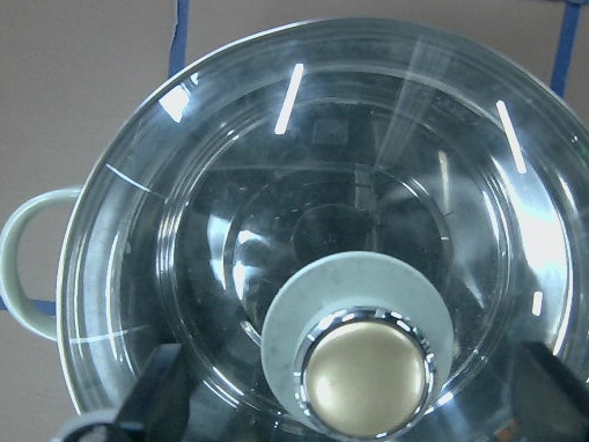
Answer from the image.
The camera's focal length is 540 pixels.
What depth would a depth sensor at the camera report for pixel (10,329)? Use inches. 14.7in
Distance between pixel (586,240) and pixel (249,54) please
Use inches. 6.0in
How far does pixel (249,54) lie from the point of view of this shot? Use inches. 8.3in
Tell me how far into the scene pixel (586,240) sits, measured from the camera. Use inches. 8.5in
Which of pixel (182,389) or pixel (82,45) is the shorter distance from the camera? Pixel (182,389)
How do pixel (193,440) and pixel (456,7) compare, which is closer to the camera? Pixel (193,440)
